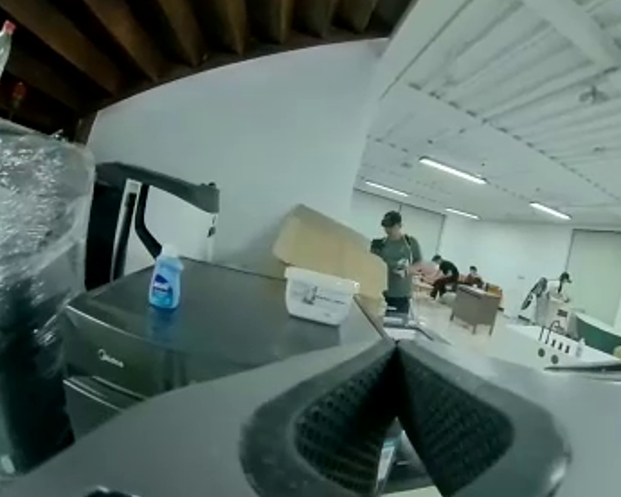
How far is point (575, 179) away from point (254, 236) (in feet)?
13.316

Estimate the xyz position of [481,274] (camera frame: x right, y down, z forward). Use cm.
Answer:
(348.6, 64.2, 491.5)

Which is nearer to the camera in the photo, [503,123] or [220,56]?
[220,56]

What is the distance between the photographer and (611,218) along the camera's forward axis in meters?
2.861

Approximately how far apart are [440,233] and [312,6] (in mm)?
5173

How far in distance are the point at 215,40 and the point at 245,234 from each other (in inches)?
46.47

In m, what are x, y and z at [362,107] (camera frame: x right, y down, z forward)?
(0.335, -1.008, 1.755)

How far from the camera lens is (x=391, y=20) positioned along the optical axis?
1.412 metres

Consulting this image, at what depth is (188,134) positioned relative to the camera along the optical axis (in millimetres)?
1590

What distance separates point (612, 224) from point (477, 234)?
9.009 ft

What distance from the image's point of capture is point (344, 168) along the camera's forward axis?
1.863m

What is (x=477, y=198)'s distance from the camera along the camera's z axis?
432.9cm

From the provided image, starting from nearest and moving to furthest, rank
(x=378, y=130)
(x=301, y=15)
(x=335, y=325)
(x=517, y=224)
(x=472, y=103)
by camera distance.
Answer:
(x=335, y=325) < (x=301, y=15) < (x=472, y=103) < (x=378, y=130) < (x=517, y=224)

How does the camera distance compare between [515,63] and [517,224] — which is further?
[517,224]

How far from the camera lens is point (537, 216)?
3945 millimetres

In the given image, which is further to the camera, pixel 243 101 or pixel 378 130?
pixel 378 130

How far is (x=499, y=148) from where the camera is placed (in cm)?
268.8

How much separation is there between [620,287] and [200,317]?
593.5 cm

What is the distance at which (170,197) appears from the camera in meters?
1.194

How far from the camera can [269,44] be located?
1.470 metres

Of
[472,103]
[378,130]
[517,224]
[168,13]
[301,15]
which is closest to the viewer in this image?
[168,13]

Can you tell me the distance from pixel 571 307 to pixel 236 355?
18.623ft

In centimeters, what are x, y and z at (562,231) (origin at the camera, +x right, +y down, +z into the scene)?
(464.1, -18.1, 368.0)
